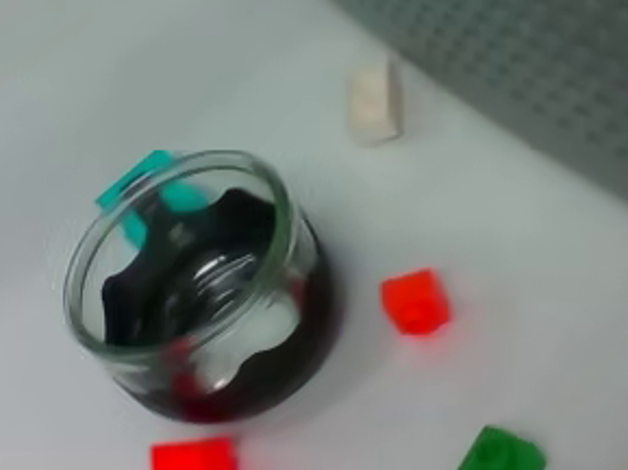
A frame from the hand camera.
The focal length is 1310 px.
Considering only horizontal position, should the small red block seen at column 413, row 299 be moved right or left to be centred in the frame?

left

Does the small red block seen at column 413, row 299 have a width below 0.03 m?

Yes

